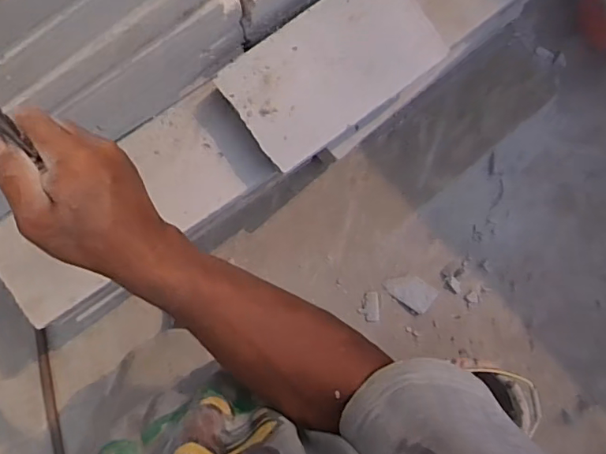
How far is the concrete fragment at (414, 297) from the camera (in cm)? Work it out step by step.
Opposite edges: (387, 280), (428, 309)
True size ≈ 13.0 cm
Apparent size = √((428 − 387)² + (309 − 280)²) = 50 px
Focal length ≈ 520 px
Depth = focal length × true size ÷ apparent size = 520 × 13.0 ÷ 50 = 135.2 cm
